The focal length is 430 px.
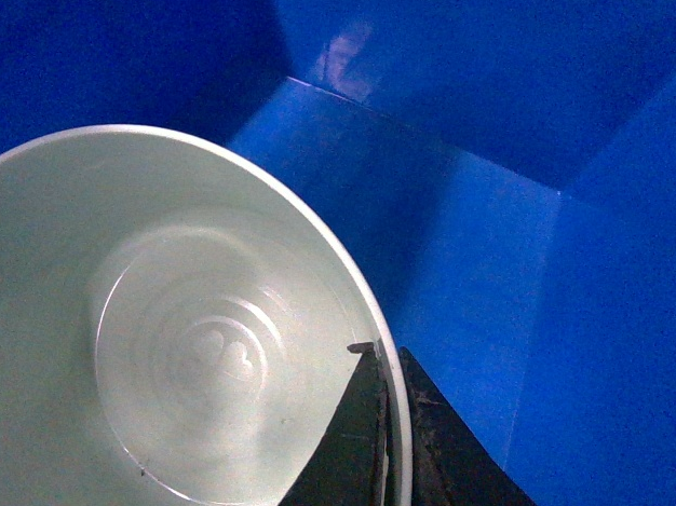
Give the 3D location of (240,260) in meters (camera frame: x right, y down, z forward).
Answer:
(-0.027, 0.002, 0.120)

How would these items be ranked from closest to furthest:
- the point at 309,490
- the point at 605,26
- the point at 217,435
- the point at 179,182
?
the point at 309,490 < the point at 179,182 < the point at 217,435 < the point at 605,26

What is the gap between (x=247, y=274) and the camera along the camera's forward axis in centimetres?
12.1

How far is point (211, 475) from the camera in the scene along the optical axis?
0.12m

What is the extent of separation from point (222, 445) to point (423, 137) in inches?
11.78

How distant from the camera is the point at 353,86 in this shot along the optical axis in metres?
0.37

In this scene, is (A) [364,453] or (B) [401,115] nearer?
(A) [364,453]

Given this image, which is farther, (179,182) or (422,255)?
(422,255)

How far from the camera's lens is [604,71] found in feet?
0.90

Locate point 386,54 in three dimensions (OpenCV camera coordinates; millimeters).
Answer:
(37, -153, 336)

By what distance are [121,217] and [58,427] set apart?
62 mm

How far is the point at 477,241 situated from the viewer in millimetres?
313

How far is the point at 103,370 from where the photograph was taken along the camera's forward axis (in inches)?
5.01

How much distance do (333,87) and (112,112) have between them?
177 millimetres

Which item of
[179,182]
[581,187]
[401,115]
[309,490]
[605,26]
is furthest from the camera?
[401,115]

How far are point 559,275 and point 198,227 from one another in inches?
9.64

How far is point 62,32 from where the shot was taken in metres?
0.23

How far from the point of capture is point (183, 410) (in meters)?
0.12

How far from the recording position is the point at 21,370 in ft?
0.38

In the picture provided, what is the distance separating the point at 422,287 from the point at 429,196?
0.257ft

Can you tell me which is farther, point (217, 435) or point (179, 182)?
point (217, 435)

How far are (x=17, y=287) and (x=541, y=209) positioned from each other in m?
0.33

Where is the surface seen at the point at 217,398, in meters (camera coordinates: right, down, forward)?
(-0.035, 0.042, 0.125)
